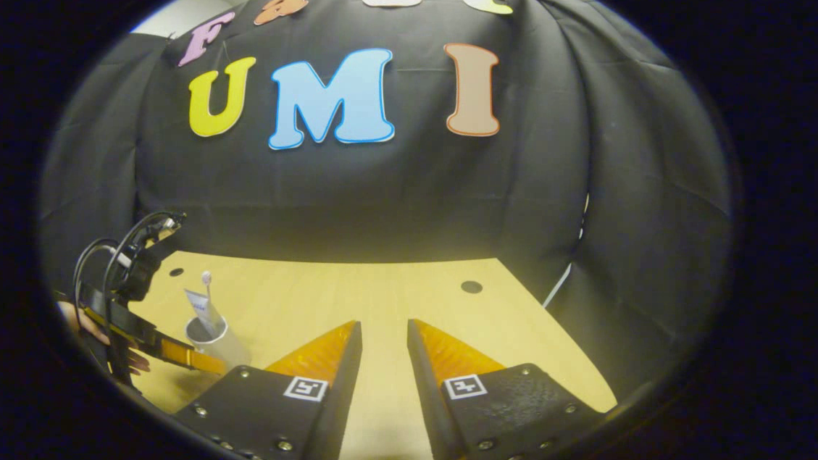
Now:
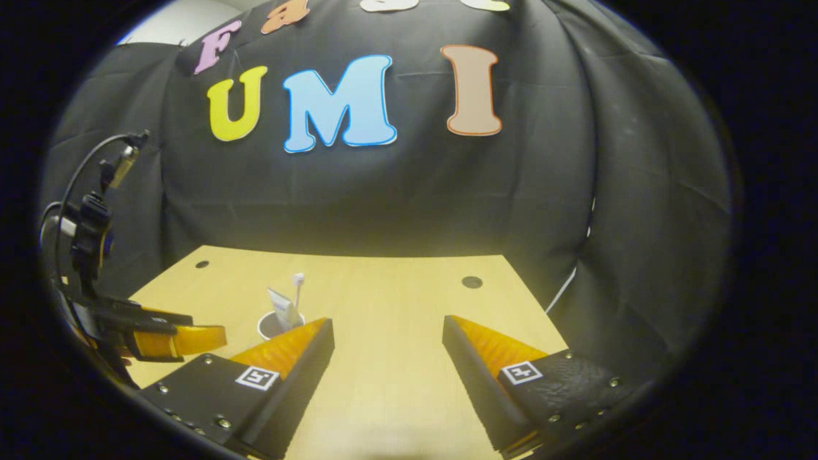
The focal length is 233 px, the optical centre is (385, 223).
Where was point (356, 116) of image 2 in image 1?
[350, 111]
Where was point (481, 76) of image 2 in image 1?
[482, 76]
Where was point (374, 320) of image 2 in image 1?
[380, 333]
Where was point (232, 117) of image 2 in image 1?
[213, 111]
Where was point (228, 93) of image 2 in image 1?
[211, 84]
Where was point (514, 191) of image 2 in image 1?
[510, 193]
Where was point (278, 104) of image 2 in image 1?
[265, 97]
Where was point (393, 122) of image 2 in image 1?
[390, 119]
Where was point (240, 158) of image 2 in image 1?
[219, 155]
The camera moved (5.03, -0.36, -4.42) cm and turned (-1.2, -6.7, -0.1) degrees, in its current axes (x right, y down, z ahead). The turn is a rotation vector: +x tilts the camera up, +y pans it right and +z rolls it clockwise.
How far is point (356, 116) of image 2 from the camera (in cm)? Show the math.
Match in image 1: (350, 111)
Lens distortion: too large to triangulate
Estimated depth: about 56.3 cm
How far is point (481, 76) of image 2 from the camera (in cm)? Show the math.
Match in image 1: (482, 76)
Lens distortion: too large to triangulate
Estimated depth: about 46.2 cm
